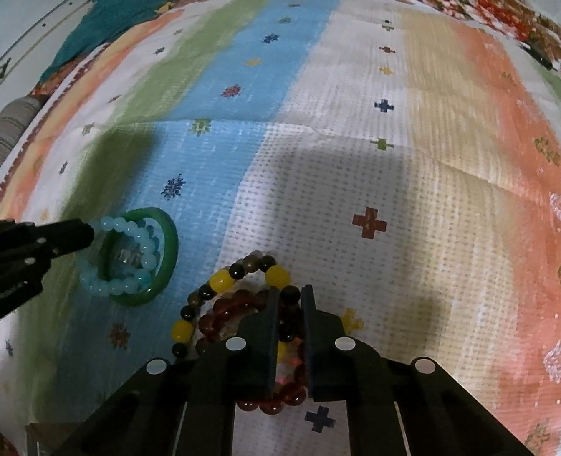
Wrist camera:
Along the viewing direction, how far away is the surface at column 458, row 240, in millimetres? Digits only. 131
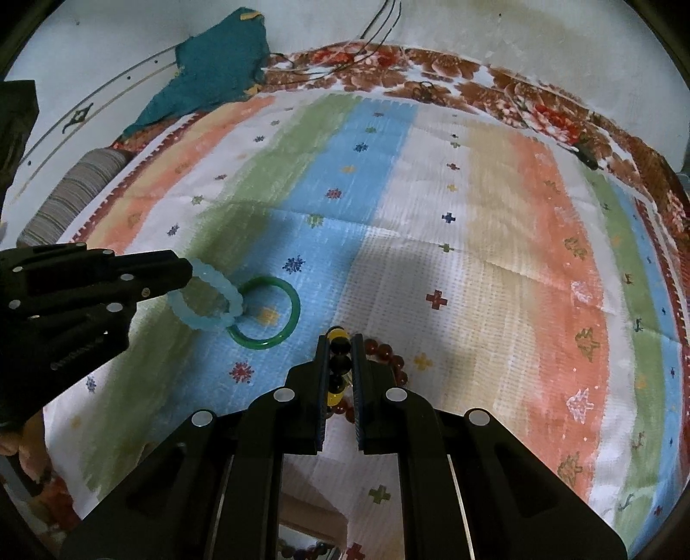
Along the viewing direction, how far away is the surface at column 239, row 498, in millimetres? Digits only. 39
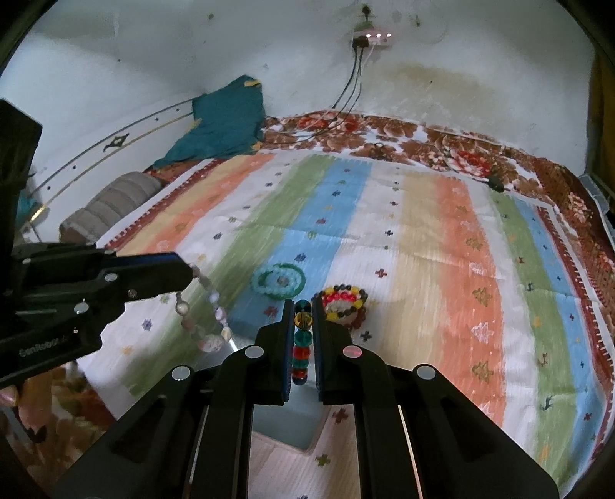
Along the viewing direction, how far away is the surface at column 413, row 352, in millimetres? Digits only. 271
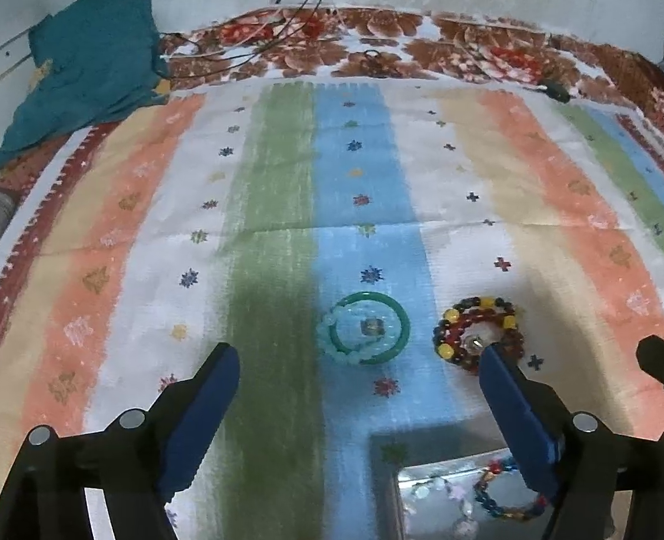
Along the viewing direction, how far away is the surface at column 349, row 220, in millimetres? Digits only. 408
